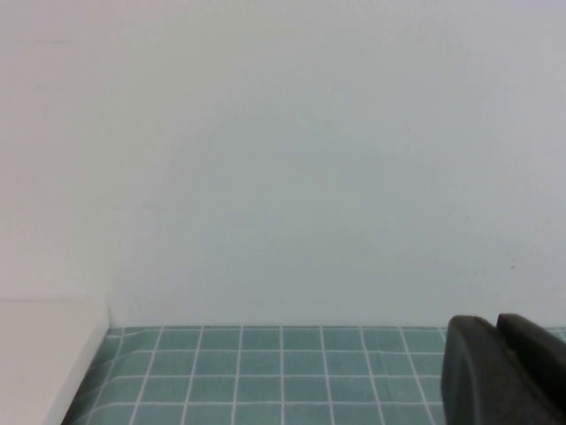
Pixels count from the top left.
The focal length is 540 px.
real distance the spot at pixel (441, 411) to the spot at pixel (79, 109) ... 50.4 centimetres
the spot at pixel (141, 272) depth from viewpoint ... 67.6 centimetres
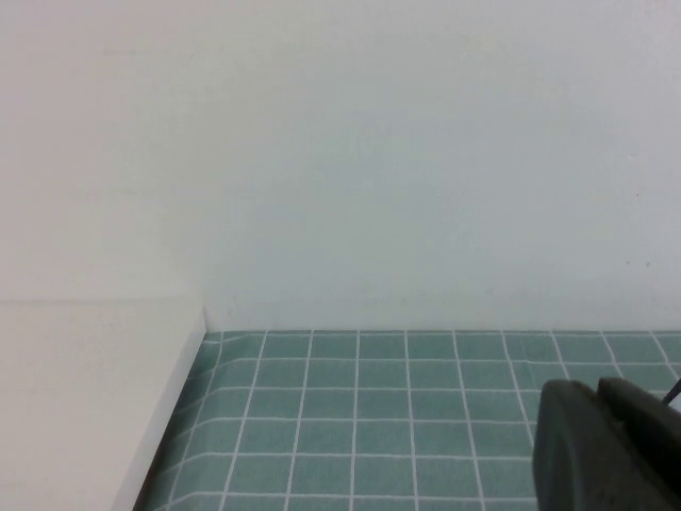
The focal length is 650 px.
real distance the spot at pixel (131, 49) to the spot at pixel (129, 210) ... 16.2 centimetres
the spot at pixel (148, 22) depth from viewpoint ... 56.7 centimetres
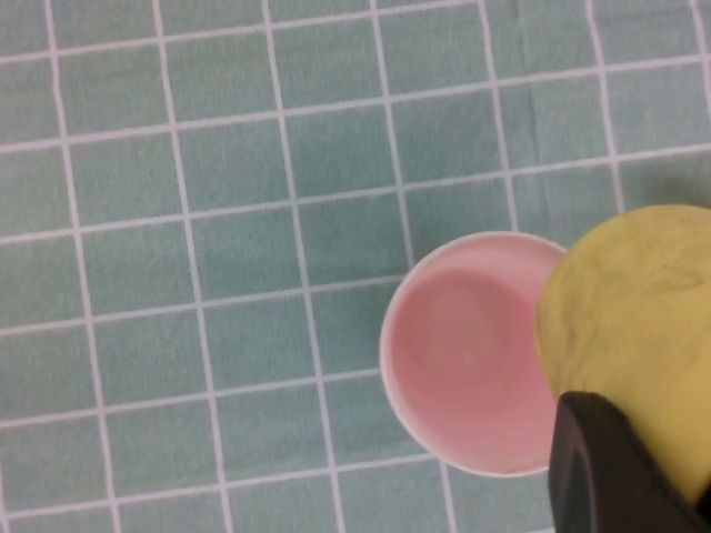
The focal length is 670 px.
real distance the spot at pixel (110, 18) to the spot at pixel (242, 307) ... 15.7 centimetres
the spot at pixel (14, 353) depth from viewpoint ... 31.6 centimetres
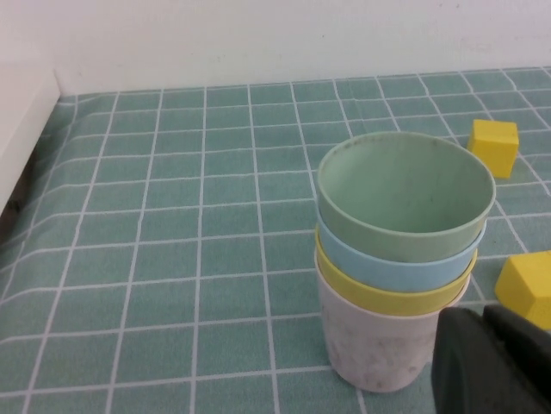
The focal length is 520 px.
real distance the spot at pixel (97, 130) to the spot at pixel (290, 394) ... 37.3 centimetres
the spot at pixel (104, 356) depth from viewpoint ... 34.3 centimetres
